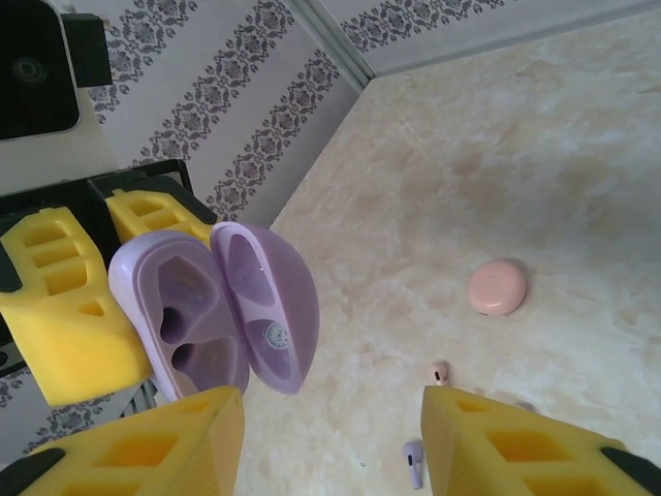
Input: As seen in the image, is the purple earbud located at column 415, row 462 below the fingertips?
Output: Yes.
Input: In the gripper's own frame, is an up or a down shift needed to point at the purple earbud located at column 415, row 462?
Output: down
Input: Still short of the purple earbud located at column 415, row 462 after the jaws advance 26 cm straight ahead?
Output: No.
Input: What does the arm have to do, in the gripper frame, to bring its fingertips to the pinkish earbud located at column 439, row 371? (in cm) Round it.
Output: right by 9, then down by 17, then forward by 19
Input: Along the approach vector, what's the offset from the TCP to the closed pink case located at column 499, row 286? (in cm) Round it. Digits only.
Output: 22
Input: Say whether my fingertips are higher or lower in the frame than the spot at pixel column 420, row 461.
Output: Higher.
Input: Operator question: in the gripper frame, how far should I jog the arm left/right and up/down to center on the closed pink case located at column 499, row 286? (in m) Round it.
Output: right by 0.14, then down by 0.10
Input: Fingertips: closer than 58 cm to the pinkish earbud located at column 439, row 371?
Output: Yes.
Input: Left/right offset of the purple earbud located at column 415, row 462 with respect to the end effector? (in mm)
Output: right by 67
